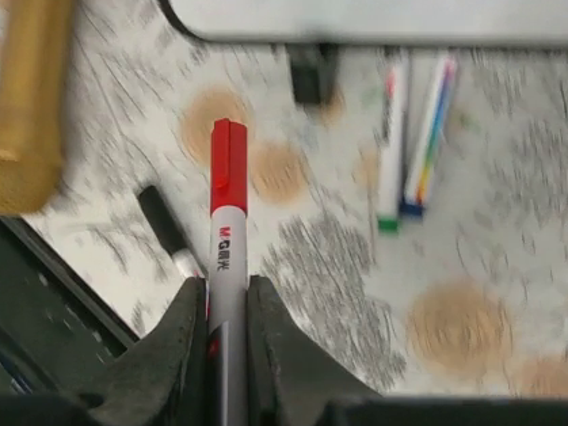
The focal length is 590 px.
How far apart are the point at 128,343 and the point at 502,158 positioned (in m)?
0.209

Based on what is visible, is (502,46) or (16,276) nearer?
(502,46)

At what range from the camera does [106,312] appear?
12.54 inches

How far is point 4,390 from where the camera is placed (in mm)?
337

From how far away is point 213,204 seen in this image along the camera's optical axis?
0.167 meters

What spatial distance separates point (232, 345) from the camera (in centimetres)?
11.8

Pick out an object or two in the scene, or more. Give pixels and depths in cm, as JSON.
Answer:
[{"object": "loose pens", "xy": [430, 143], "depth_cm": 24.6}, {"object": "red marker", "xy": [228, 189], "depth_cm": 16.8}]

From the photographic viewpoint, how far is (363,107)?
26.7 cm

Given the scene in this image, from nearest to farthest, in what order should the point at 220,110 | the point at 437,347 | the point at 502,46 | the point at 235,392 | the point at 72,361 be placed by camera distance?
the point at 235,392, the point at 502,46, the point at 437,347, the point at 220,110, the point at 72,361

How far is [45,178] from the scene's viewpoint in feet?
0.988

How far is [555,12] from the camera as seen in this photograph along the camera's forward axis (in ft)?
0.695

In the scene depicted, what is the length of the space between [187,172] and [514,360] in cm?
17.2

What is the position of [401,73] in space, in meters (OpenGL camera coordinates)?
(0.049, 0.058, -0.251)

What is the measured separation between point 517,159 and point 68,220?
23.3 cm

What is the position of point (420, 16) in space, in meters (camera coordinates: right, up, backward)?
(0.052, 0.075, -0.230)

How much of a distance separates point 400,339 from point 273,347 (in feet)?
0.574

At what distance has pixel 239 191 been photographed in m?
0.169

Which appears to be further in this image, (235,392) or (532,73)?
(532,73)
